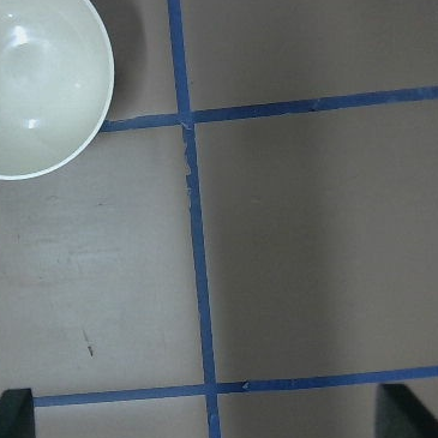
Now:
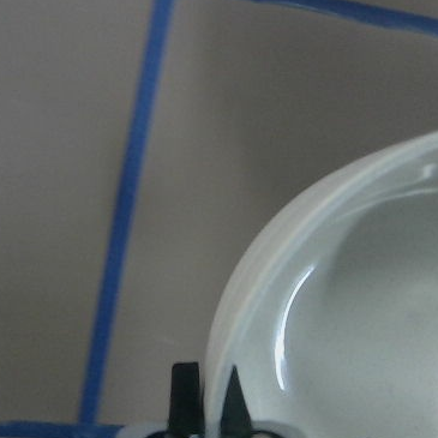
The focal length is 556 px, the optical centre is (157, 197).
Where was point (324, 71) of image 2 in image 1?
out of view
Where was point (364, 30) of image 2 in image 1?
out of view
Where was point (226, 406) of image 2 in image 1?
on the gripper
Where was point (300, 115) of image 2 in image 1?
out of view
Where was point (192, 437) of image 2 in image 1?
on the gripper
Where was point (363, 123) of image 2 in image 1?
out of view
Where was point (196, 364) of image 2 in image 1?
on the gripper
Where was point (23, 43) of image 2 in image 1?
out of view
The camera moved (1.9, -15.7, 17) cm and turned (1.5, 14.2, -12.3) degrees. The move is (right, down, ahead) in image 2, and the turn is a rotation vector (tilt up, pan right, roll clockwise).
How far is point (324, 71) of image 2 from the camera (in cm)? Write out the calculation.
Match in image 1: out of view, so can't triangulate
Depth by eye ≈ 28.2 cm
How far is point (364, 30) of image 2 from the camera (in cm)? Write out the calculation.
Match in image 1: out of view, so can't triangulate
Depth by eye ≈ 28.2 cm
